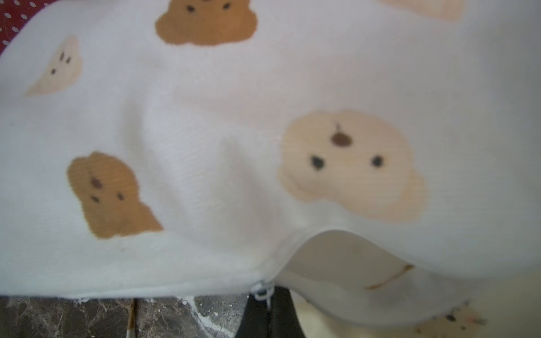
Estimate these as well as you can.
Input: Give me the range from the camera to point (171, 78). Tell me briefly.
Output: Seen from the camera, point (171, 78) lies at a depth of 8.0 cm.
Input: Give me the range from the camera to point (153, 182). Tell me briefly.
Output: Seen from the camera, point (153, 182) lies at a depth of 7.6 cm.
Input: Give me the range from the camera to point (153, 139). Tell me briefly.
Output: Seen from the camera, point (153, 139) lies at a depth of 7.6 cm.
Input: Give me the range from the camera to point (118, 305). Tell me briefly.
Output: Seen from the camera, point (118, 305) lies at a depth of 24.4 cm.
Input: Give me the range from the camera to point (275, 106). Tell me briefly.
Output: Seen from the camera, point (275, 106) lies at a depth of 7.0 cm.
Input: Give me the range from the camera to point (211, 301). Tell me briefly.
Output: Seen from the camera, point (211, 301) lies at a depth of 21.5 cm.
